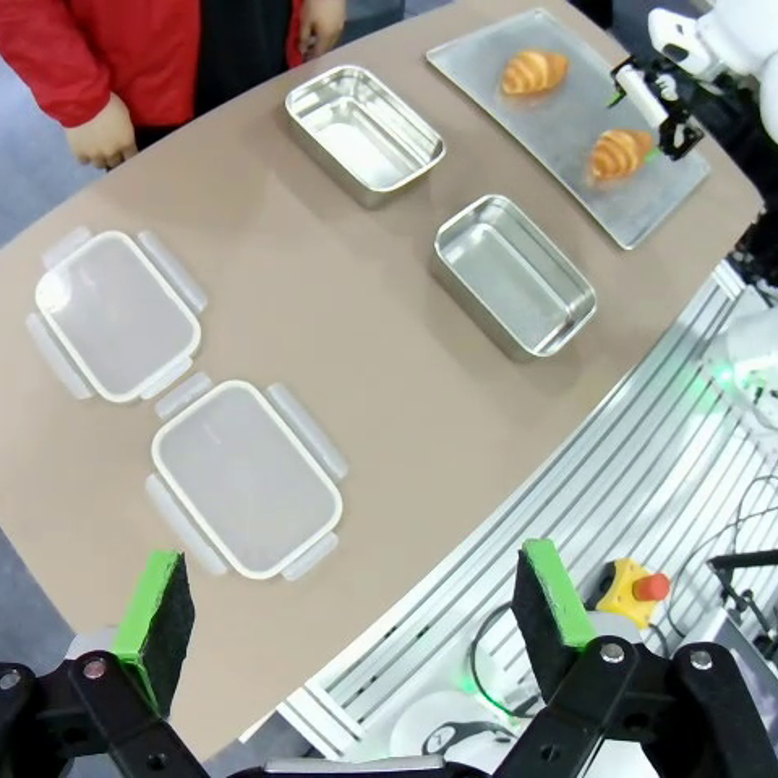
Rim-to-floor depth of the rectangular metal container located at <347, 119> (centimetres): 5.1 cm
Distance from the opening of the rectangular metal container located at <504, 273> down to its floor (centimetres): 5.1 cm
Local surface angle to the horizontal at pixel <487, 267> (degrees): 1°
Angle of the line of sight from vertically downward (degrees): 19°
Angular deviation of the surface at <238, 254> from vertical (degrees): 90°
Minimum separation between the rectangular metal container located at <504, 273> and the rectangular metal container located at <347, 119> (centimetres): 6.4 cm
